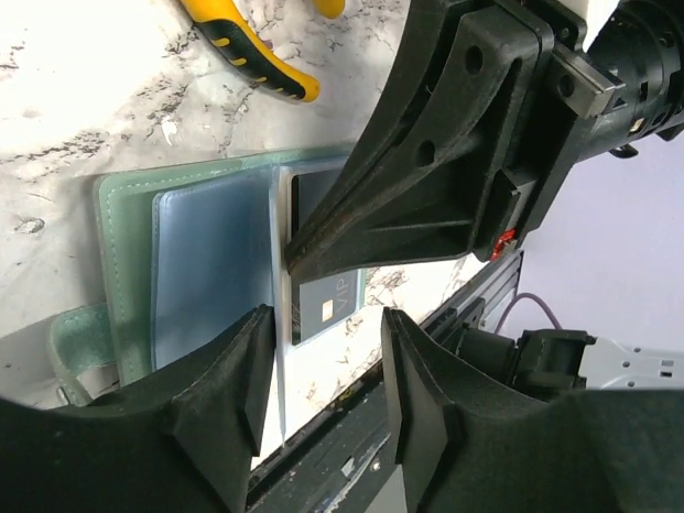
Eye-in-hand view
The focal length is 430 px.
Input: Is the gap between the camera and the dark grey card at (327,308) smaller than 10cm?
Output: No.
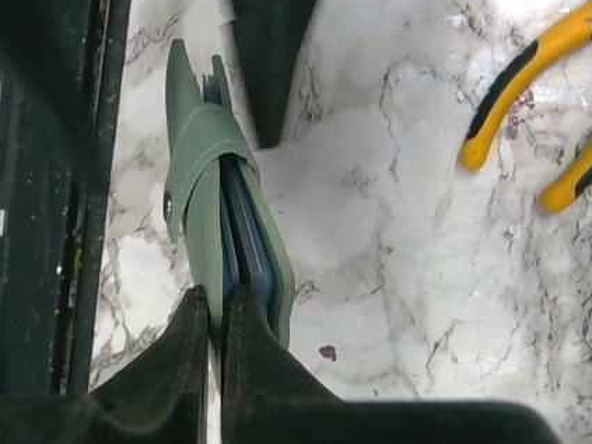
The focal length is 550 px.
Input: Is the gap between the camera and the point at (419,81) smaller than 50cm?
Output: Yes.
